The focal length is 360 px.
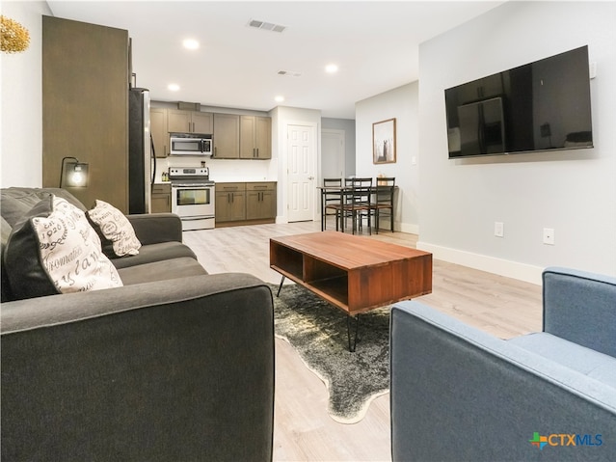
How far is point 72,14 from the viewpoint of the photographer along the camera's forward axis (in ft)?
11.0

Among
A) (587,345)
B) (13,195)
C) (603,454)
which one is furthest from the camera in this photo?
(13,195)

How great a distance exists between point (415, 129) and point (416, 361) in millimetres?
5356

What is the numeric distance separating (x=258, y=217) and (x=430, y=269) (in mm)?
5582

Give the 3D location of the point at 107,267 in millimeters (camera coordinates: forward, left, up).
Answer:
(1108, 624, -114)

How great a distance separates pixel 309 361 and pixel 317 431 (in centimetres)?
48

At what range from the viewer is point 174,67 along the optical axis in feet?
15.5

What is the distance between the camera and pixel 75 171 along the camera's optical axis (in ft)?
9.52

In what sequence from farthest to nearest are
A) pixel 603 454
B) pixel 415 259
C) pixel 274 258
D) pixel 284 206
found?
pixel 284 206
pixel 274 258
pixel 415 259
pixel 603 454

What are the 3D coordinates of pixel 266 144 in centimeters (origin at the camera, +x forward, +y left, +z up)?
(748, 87, 182)

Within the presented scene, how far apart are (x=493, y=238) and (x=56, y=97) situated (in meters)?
3.99

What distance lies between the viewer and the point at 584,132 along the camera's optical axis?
253 centimetres

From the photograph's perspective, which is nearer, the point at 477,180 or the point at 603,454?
the point at 603,454

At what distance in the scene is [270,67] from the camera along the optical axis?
15.8 feet

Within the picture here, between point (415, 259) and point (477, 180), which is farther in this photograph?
point (477, 180)

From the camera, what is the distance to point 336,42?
397cm

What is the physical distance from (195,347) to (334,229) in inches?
223

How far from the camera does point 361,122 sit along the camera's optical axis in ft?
22.4

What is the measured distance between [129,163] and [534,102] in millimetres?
3566

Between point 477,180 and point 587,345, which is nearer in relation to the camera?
point 587,345

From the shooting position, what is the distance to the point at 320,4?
10.2 ft

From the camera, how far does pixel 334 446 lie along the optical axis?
3.84 ft

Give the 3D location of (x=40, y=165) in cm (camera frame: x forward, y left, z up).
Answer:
(285, 214, 52)
